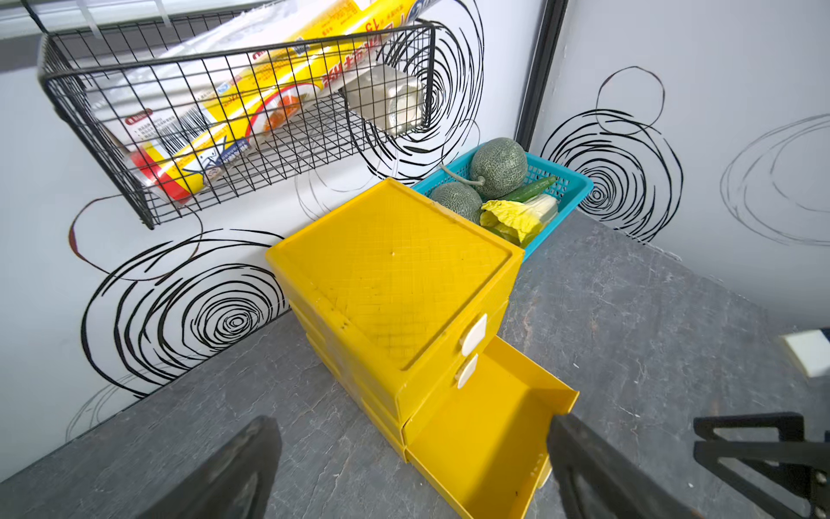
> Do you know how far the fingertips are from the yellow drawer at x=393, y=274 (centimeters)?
approximately 19.4 cm
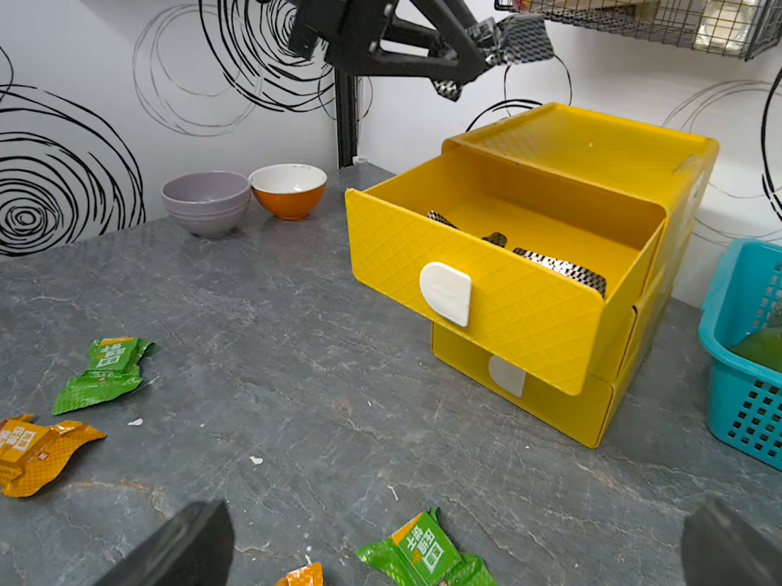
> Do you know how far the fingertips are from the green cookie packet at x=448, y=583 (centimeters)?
approximately 26.6 cm
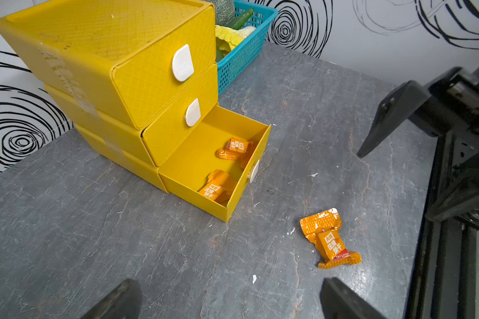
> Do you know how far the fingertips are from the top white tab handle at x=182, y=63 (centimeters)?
approximately 24.8 cm
